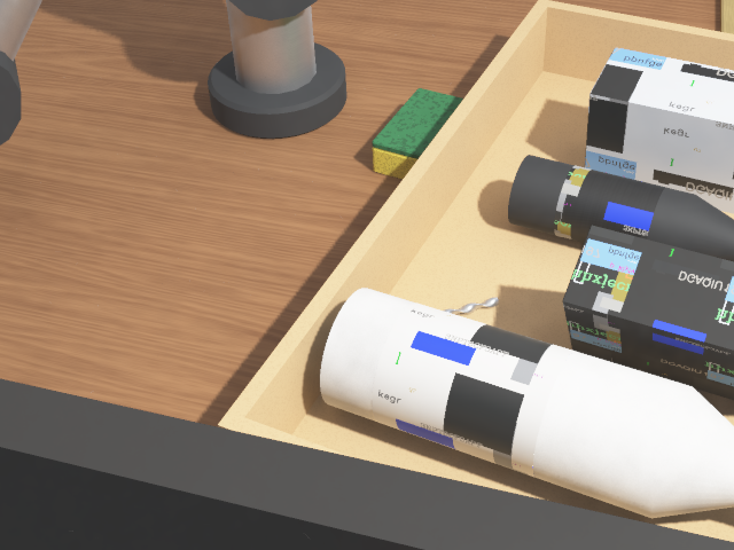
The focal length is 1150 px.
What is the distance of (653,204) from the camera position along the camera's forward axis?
2.993 ft

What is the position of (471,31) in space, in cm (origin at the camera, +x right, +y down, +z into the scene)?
(11.2, -26.1, 123.9)

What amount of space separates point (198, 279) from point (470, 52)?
423 mm

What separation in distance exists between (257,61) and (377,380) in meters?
0.423

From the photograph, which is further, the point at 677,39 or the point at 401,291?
the point at 677,39

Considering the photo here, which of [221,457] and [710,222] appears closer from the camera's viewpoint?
[221,457]

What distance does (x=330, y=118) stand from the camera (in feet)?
3.665

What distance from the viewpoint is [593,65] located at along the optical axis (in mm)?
1140

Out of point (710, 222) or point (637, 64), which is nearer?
point (710, 222)

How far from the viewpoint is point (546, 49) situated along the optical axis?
1.152 metres

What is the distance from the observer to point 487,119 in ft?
3.431

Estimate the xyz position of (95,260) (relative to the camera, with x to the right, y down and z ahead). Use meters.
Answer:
(-0.233, -0.012, 0.983)

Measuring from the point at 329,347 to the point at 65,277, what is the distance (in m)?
0.296

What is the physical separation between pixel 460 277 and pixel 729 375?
237mm

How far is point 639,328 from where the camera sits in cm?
78.0

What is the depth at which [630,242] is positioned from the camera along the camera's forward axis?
0.797 m

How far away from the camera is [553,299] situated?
92.0cm
